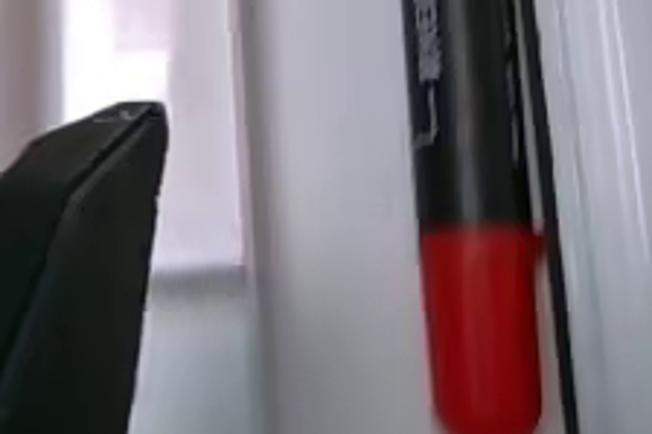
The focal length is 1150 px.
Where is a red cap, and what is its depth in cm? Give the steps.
Pixel: (481, 266)
Edges: (429, 339), (537, 339)
Apparent size = 537 - 429 = 108 px
Actual size ~ 1.6 cm
Depth = focal length * actual size / apparent size = 1150 * 1.6 / 108 = 17.0 cm
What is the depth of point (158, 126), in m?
0.12
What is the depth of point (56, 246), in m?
0.09
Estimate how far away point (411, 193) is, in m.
0.18
